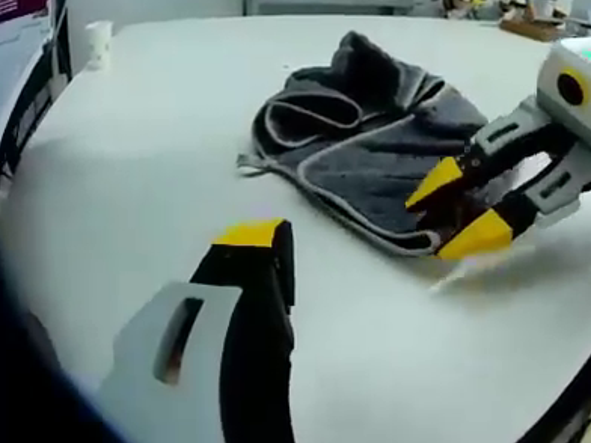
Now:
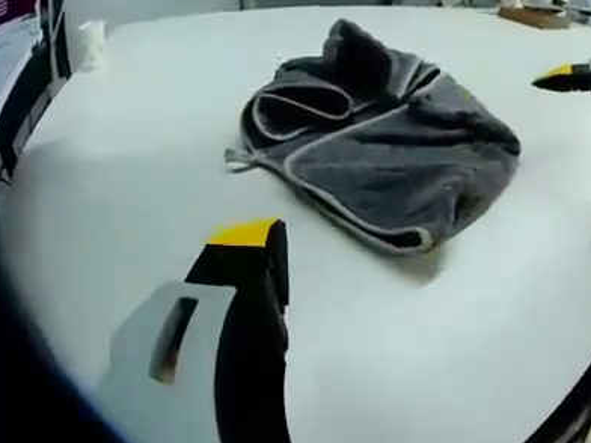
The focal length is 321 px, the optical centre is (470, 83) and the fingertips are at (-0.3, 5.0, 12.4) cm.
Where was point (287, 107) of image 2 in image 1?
[298, 115]
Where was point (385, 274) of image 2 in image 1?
[393, 275]
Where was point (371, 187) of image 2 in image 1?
[382, 194]
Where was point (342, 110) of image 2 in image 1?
[352, 119]
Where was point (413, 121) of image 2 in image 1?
[420, 131]
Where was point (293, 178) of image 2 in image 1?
[306, 184]
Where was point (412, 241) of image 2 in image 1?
[421, 244]
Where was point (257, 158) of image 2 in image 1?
[269, 164]
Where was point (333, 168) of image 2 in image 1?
[345, 175]
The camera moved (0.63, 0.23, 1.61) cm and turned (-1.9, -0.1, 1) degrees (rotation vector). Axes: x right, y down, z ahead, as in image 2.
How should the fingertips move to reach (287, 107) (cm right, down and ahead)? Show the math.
In image 1: (298, 115)
Lens distortion: too large to triangulate
Estimated depth ≈ 28.8 cm
Right of the camera ≈ -18.7 cm
Down from the camera ≈ 2.5 cm
Offset = (right, down, depth) − fingertips = (-18.7, 2.5, 28.8) − (-0.3, 5.0, 12.4) = (-18.4, -2.5, 16.4) cm
Between the fingers? no
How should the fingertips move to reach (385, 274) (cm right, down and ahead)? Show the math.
In image 1: (393, 275)
Lens distortion: too large to triangulate
Estimated depth ≈ 17.7 cm
Right of the camera ≈ -5.6 cm
Down from the camera ≈ 12.5 cm
Offset = (right, down, depth) − fingertips = (-5.6, 12.5, 17.7) − (-0.3, 5.0, 12.4) = (-5.3, 7.5, 5.3) cm
Between the fingers? no
